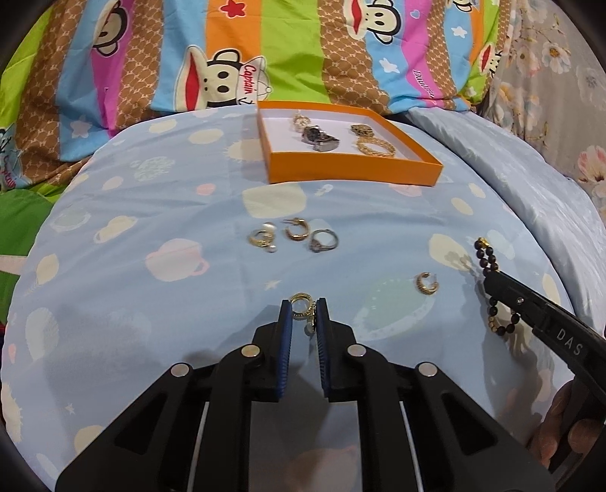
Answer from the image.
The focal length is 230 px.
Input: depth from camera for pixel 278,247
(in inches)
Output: I'd say 6.4 inches.
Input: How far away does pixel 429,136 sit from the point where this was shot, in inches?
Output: About 16.4 inches from the camera.
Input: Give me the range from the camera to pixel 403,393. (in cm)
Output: I'd estimate 6.3 centimetres.
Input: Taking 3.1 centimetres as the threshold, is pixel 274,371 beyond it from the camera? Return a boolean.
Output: True
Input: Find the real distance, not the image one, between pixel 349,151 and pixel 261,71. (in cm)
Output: Around 33.1 centimetres.
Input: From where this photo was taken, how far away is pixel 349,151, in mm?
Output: Roughly 283 millimetres from the viewpoint.
